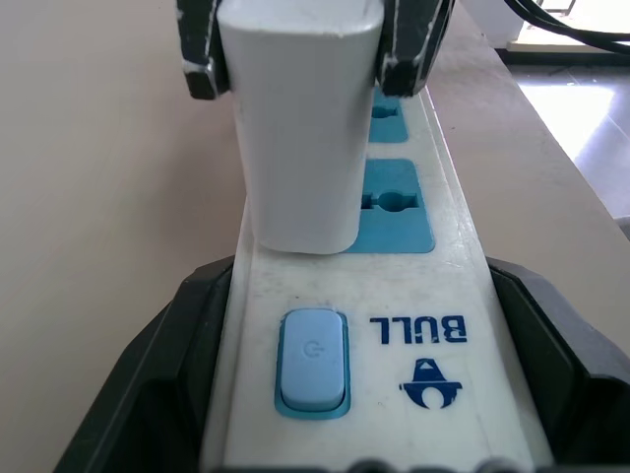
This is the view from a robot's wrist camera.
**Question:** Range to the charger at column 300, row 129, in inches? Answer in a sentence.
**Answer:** In camera coordinates, the charger at column 300, row 129 has a depth of 3in.

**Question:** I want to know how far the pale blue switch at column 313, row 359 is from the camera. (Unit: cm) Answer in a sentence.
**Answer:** Seen from the camera, the pale blue switch at column 313, row 359 lies at a depth of 7cm.

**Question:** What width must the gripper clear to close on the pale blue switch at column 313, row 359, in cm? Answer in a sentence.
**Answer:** The width across the pale blue switch at column 313, row 359 works out to 1cm.

